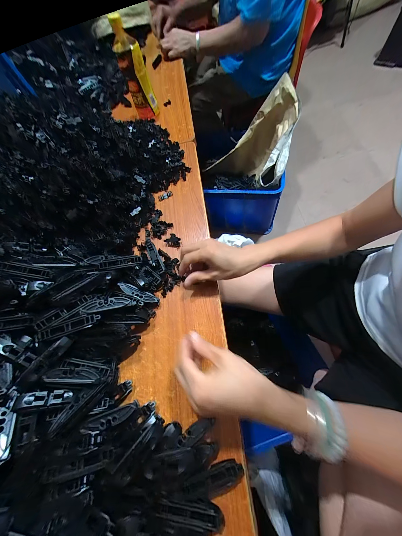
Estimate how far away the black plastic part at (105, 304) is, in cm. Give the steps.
Opposite edges: (80, 310), (132, 300)
Real span ≈ 8.1 cm
Apparent span = √((132 − 80)² + (310 − 300)²) = 53 px
Focal length ≈ 180 px
Distance = focal length × real span ÷ apparent span = 180 × 8.1 ÷ 53 = 27.5 cm
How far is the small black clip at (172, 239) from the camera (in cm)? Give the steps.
Opposite edges: (163, 240), (180, 240)
Real span ≈ 3.5 cm
Apparent span = 180 − 163 = 17 px
Distance = focal length × real span ÷ apparent span = 180 × 3.5 ÷ 17 = 37.1 cm
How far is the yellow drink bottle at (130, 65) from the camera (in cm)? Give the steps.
Opposite edges: (113, 12), (151, 119)
Real span ≈ 30.7 cm
Apparent span = √((151 − 113)² + (119 − 12)²) = 114 px
Distance = focal length × real span ÷ apparent span = 180 × 30.7 ÷ 114 = 48.5 cm
